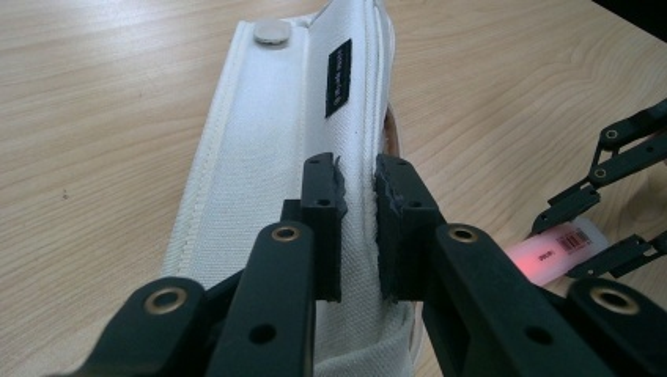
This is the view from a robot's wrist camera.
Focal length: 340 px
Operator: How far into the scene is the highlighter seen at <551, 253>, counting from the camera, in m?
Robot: Roughly 0.192 m.
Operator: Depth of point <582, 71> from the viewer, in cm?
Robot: Roughly 34.5 cm.
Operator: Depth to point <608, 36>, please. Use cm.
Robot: Roughly 40.3 cm.
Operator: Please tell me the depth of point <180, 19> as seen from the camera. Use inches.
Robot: Roughly 10.6 in.
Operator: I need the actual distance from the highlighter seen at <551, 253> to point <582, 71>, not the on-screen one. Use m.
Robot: Roughly 0.255 m.
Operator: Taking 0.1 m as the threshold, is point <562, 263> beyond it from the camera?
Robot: Yes.
